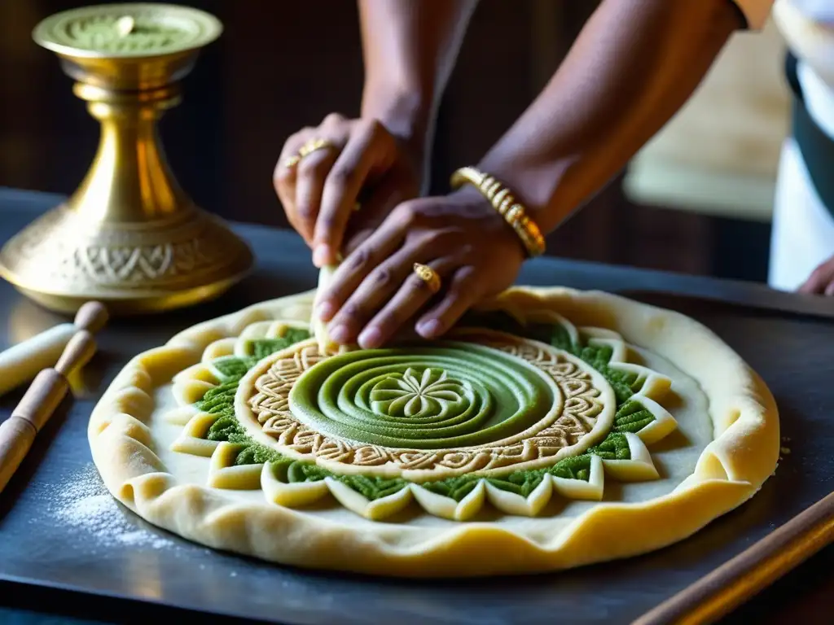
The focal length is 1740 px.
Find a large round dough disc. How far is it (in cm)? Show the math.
Pixel: (439, 438)
Opposite edges: (94, 447), (774, 427)
Apparent size = √((774 − 94)² + (447 − 427)²) = 680 px
Physical size ≈ 37.1 cm
Depth = focal length × physical size / apparent size = 1740 × 37.1 / 680 = 94.9 cm
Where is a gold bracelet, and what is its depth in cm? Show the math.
Pixel: (502, 207)
Opposite edges: (460, 168), (544, 246)
Apparent size = √((544 − 460)² + (246 − 168)²) = 115 px
Physical size ≈ 7.1 cm
Depth = focal length × physical size / apparent size = 1740 × 7.1 / 115 = 107.4 cm
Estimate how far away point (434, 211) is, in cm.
106.0
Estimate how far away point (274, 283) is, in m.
1.199
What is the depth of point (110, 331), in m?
1.116
